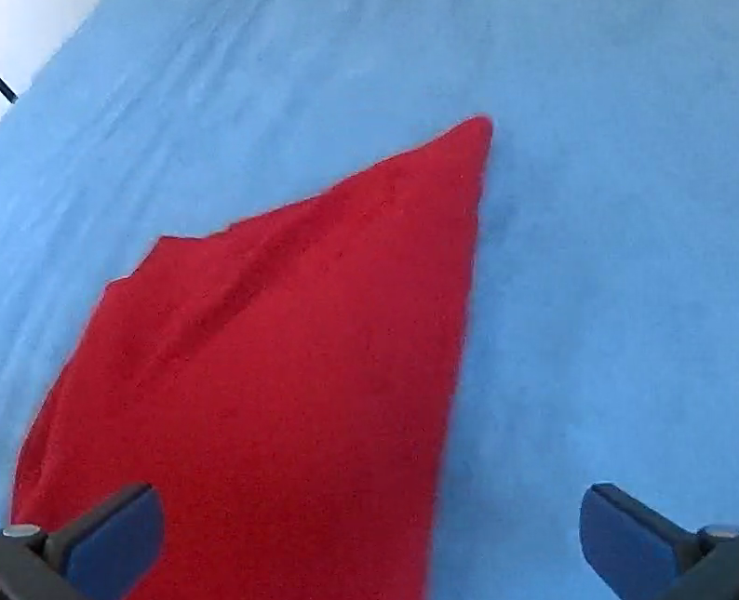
What is the true 3D distance from the point at (585, 462) to the point at (526, 22)? Roughly is fine. Reply in plain English.
Roughly 29 centimeters.
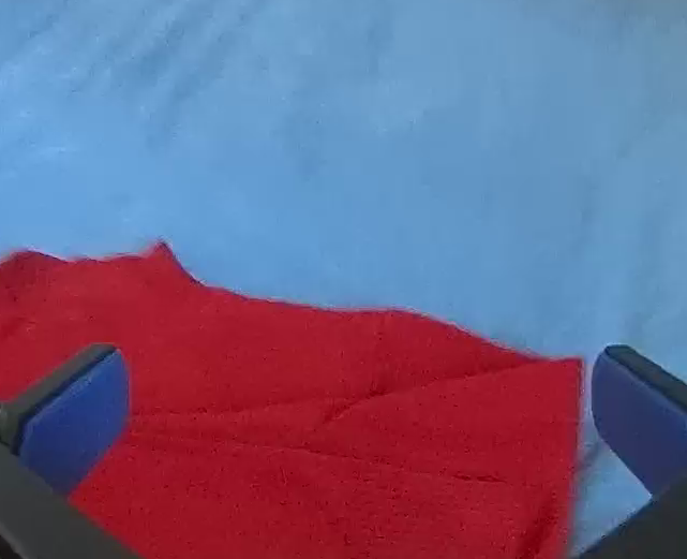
What is the true 3D distance from the point at (127, 295) to the point at (273, 202)? Roughly is fine. Reply in plain English.
Roughly 9 centimeters.
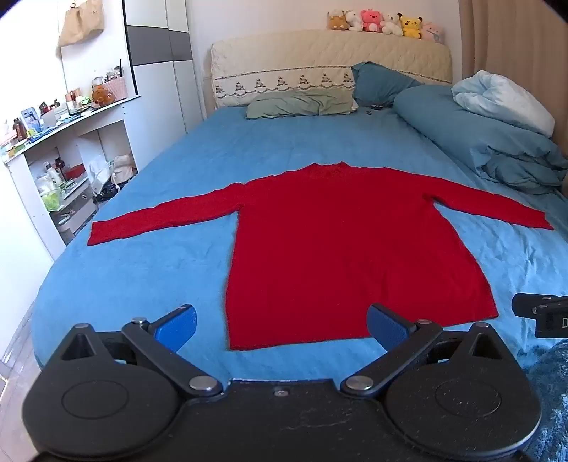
What is the true 3D distance from the point at (82, 183) to the point at (343, 452)? Roughly is fine. Reply in plain English.
Roughly 149 centimeters.
